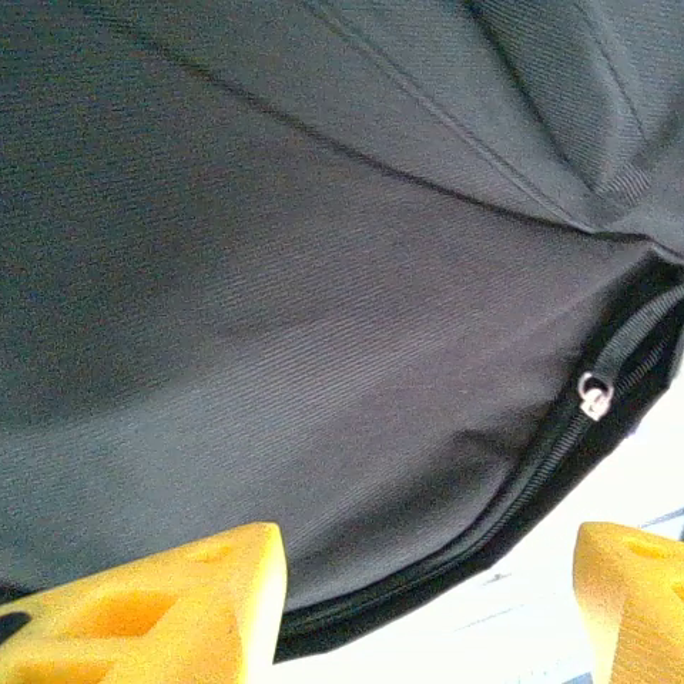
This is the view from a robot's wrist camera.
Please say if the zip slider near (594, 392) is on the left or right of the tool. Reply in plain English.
Right, that's it.
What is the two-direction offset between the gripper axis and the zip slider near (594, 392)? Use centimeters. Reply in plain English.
Shift 6.2 cm to the right and 3.5 cm down.
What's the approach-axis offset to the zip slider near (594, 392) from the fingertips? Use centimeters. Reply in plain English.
10.9 cm from the fingertips.
